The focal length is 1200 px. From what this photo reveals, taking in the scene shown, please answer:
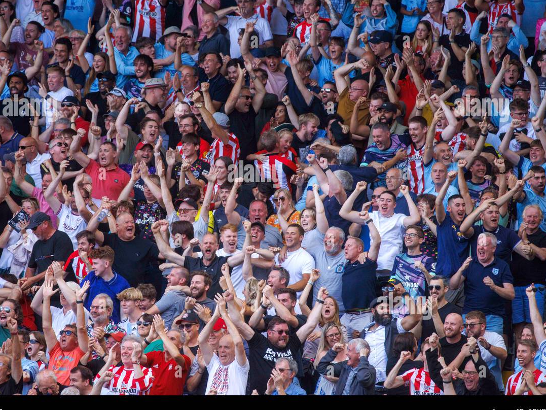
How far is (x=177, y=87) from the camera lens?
42.3 ft

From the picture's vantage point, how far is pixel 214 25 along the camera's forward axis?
13.3m

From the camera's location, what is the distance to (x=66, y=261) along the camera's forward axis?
38.9ft

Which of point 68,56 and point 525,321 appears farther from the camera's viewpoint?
point 68,56

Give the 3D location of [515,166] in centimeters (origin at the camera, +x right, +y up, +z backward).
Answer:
(247, 39, -1222)

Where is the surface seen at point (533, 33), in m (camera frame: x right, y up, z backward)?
(2.88, 1.90, -13.31)

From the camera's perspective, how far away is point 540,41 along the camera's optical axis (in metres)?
13.1

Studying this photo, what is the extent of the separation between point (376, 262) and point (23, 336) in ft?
11.3

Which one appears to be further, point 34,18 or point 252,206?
point 34,18

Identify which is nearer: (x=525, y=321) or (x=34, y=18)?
(x=525, y=321)

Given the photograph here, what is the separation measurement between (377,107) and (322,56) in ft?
3.55

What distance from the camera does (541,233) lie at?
38.6 feet

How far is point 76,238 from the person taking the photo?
12.0 meters

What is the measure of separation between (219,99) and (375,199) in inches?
83.2

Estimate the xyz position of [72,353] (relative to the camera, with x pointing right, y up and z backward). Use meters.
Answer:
(-1.89, -1.40, -11.25)

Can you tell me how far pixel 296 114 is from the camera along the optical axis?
1275cm

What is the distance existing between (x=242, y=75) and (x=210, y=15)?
3.27ft

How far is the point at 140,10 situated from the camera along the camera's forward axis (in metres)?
13.7

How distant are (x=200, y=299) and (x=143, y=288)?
56 centimetres

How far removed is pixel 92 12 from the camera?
45.8ft

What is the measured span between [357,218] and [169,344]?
2228mm
